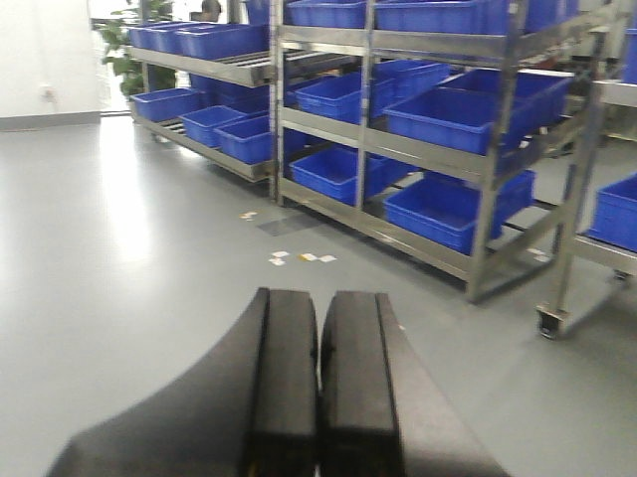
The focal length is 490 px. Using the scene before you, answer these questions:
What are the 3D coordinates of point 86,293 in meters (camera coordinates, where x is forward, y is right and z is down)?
(1.946, -0.869, 0.306)

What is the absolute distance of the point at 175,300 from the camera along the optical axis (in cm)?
191.9

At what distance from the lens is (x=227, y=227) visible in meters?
2.548

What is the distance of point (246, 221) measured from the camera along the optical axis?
103.07 inches

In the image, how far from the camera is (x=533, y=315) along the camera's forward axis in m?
1.888

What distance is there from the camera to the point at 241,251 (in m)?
2.307

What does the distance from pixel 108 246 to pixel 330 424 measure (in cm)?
244.0

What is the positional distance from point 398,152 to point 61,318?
141.9cm

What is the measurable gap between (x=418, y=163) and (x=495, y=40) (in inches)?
20.31

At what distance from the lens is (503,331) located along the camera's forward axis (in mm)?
1786

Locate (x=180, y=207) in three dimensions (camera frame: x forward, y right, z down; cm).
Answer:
(277.1, -71.2, -5.1)

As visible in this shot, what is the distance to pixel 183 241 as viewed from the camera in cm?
238.2

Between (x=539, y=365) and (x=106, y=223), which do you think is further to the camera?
(x=106, y=223)

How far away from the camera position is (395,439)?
0.069 m

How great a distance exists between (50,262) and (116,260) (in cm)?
28.1

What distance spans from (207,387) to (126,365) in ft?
5.487

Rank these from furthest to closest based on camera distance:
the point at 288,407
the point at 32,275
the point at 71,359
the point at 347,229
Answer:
1. the point at 347,229
2. the point at 32,275
3. the point at 71,359
4. the point at 288,407

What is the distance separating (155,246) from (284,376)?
2.367m

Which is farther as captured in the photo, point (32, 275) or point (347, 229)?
point (347, 229)

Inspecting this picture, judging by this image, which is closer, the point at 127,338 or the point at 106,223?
the point at 127,338

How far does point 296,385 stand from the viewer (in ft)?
0.270

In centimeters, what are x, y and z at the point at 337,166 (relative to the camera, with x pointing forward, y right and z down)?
(276.2, 17.4, -28.1)

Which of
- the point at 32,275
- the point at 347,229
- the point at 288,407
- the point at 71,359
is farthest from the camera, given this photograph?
the point at 347,229
